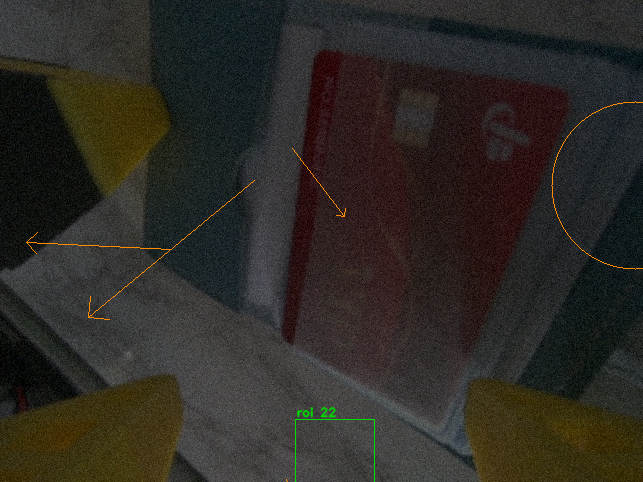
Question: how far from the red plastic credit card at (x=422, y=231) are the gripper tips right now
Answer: Around 4.5 centimetres to the red plastic credit card at (x=422, y=231).

